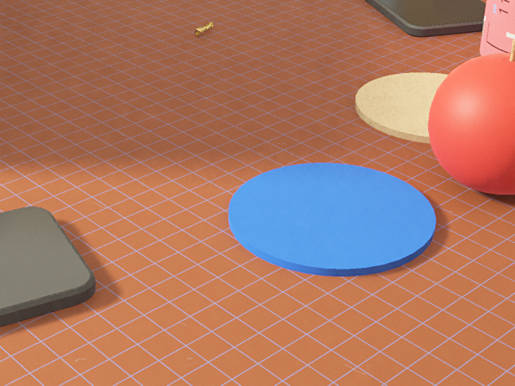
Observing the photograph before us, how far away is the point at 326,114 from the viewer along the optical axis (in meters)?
0.56

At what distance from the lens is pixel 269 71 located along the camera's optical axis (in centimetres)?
61.1

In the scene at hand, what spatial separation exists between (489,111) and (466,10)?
27.9 centimetres

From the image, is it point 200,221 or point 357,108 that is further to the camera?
point 357,108

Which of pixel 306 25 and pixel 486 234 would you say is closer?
pixel 486 234

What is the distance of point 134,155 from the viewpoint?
0.51 meters

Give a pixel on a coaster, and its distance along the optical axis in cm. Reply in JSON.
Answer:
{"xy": [331, 219], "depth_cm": 44.5}

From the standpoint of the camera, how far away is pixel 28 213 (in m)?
0.44

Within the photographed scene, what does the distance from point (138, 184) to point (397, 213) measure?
129 millimetres

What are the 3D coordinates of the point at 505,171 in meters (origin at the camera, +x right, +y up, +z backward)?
(0.115, 0.010, -0.444)

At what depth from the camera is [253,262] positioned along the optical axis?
0.42 meters

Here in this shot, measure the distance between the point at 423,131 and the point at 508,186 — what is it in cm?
8.6

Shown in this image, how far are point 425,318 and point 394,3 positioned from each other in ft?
1.22

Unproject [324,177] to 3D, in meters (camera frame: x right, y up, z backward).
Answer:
(0.034, 0.008, -0.481)

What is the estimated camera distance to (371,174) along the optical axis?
19.04 inches

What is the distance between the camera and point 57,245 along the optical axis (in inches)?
16.31

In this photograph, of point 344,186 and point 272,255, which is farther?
point 344,186

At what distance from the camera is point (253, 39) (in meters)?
0.66
